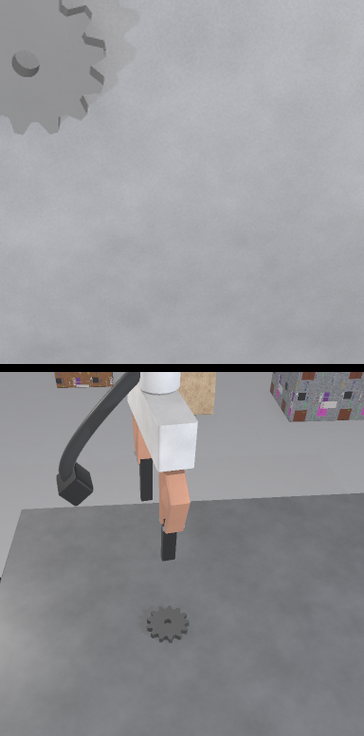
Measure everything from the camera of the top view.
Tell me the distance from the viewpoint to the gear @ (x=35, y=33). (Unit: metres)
Its depth is about 0.193 m.
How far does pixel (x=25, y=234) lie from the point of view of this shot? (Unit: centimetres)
Looks like 24.8 cm.
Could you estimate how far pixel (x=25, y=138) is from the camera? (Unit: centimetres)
About 22.3 cm from the camera.
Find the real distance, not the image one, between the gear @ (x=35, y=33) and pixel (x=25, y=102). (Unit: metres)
The distance is about 0.026 m.
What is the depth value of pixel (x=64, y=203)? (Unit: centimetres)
24.1 cm from the camera.
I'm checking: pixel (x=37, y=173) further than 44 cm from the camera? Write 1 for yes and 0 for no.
0
